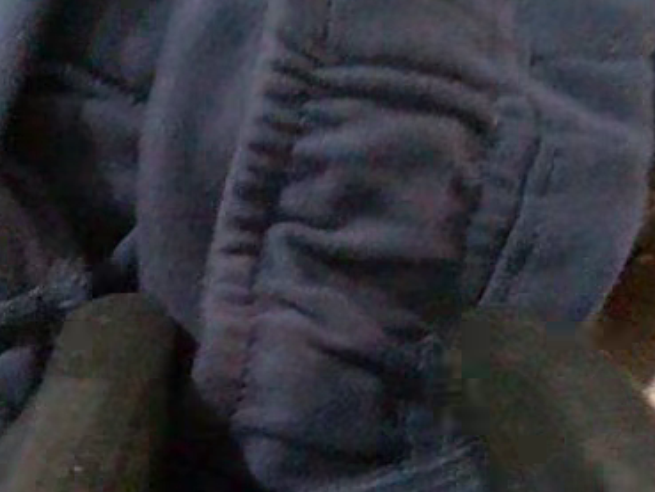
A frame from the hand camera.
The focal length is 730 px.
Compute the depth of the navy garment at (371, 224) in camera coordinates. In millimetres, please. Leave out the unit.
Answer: 102
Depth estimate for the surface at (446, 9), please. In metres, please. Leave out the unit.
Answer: 0.107
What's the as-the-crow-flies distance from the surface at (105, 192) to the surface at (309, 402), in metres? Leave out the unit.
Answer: 0.045
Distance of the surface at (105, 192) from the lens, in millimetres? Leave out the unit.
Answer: 108
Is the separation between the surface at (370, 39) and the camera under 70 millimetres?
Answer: No
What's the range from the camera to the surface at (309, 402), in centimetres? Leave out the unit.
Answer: 9.6
